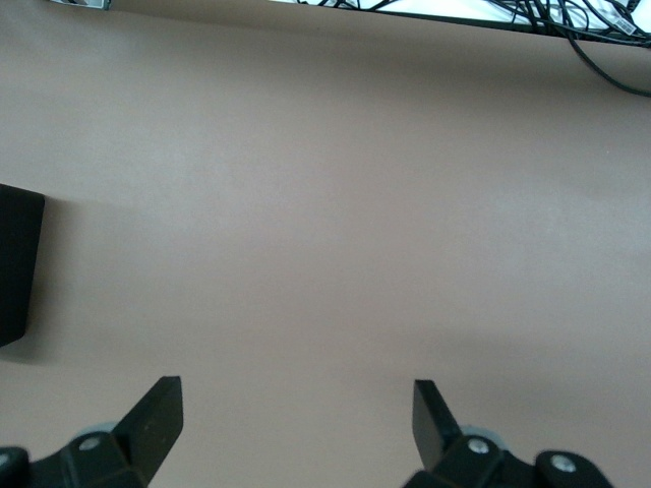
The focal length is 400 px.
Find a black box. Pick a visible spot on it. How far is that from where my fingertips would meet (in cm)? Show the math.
Where the fingertips would meet: pixel (302, 388), depth: about 16.4 cm
Black box: pixel (21, 205), depth: about 53.2 cm
Forward = object depth - fingertip depth = 53.2 - 16.4 = 36.8 cm
Right of the fingertips: about -40.8 cm
Down from the fingertips: about -11.4 cm
Total distance = sqrt(forward^2 + right^2 + down^2) = sqrt(36.8^2 + (-40.8)^2 + (-11.4)^2) = 56.1 cm
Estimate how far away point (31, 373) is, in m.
0.586
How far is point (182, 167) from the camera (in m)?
0.577
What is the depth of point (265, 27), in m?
0.572
